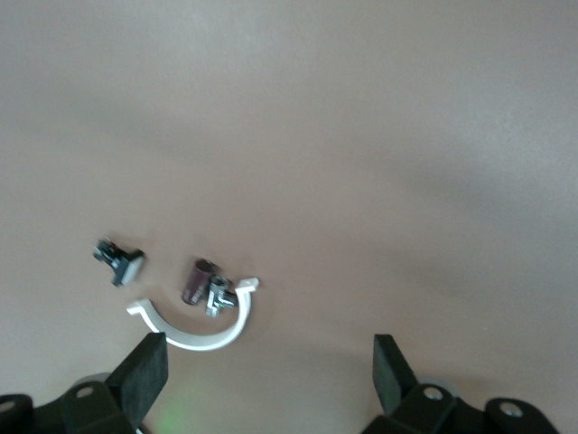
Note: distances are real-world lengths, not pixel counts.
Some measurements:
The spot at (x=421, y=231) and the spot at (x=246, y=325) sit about 28 centimeters from each other.
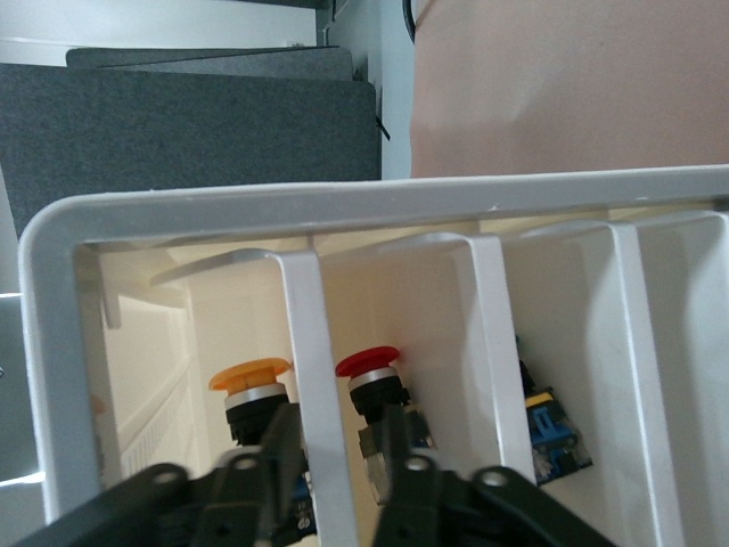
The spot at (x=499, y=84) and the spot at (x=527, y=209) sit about 29 centimeters from each other.
